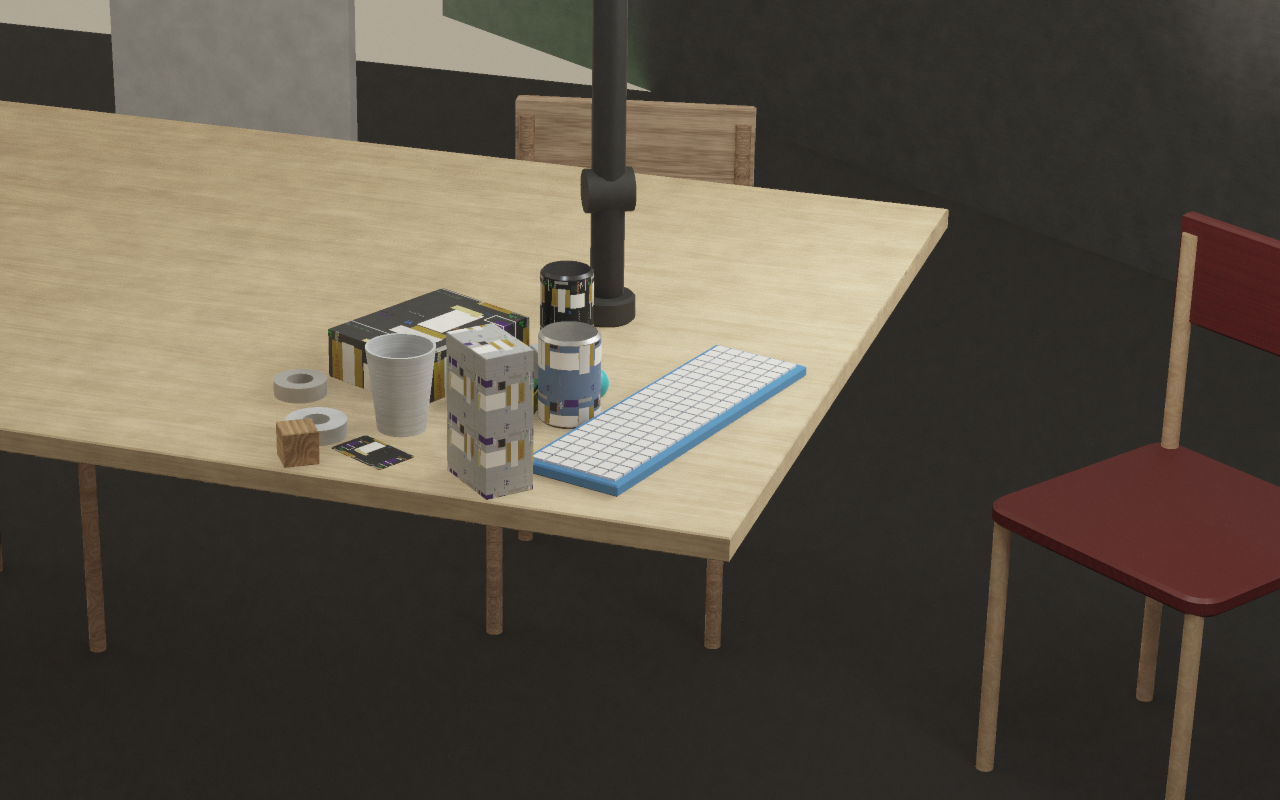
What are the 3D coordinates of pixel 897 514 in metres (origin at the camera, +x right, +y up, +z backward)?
(0.492, -0.219, -5.262)

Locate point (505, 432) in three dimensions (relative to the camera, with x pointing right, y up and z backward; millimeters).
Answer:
(-148, -36, -3021)

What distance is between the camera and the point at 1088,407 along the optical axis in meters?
5.772

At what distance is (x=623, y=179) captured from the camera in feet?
11.401

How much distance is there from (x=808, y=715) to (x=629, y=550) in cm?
68.1

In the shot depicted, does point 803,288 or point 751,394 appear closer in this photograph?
point 751,394

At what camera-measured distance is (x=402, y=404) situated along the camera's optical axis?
124.98 inches

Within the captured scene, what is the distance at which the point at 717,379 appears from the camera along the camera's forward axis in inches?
131.50

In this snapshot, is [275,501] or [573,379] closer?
[573,379]

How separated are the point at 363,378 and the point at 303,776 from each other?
3.898 ft

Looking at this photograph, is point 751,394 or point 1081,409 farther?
point 1081,409

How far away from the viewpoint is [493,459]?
302.5cm

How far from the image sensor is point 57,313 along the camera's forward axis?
139.52 inches

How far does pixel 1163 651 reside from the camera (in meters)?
4.764

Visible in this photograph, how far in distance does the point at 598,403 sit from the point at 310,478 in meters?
0.361

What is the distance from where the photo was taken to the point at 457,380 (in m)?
3.045

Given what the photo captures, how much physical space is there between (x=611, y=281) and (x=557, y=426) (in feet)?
1.165

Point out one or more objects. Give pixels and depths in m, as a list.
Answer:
- card (372, 452): 3.152 m
- can (569, 374): 3.196 m
